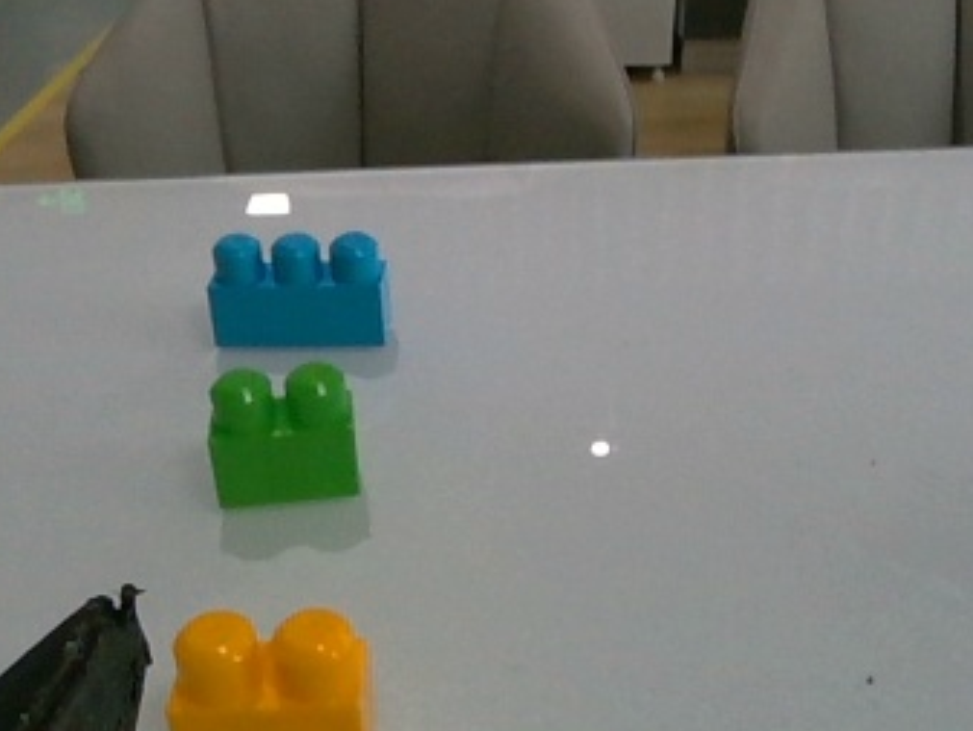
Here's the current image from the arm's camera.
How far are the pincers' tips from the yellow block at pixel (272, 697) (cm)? About 29.3cm.
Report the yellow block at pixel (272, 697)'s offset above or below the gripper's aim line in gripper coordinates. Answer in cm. 21.6cm down.
